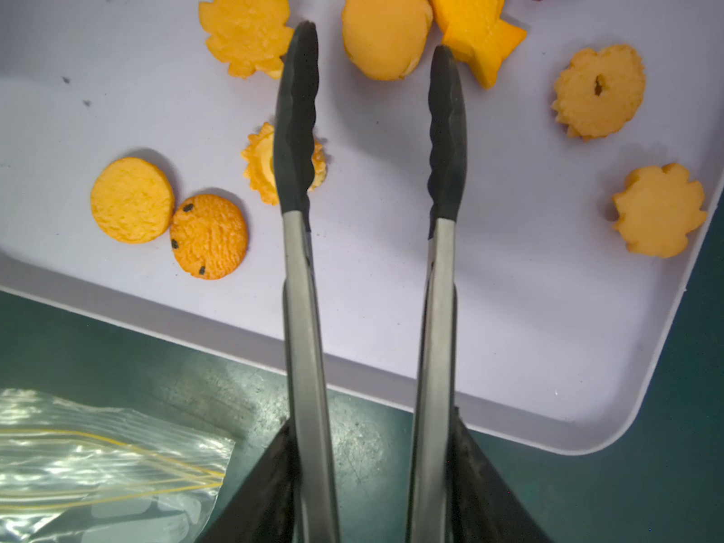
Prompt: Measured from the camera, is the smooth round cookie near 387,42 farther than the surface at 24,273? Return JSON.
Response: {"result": false}

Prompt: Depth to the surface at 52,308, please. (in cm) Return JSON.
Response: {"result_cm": 18.3}

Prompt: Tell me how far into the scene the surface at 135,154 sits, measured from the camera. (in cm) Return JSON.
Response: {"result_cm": 16.9}

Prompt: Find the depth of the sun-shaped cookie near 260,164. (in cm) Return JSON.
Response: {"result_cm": 15.9}

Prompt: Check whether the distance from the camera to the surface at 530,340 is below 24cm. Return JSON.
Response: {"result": true}

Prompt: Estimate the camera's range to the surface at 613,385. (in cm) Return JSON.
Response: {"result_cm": 17.2}

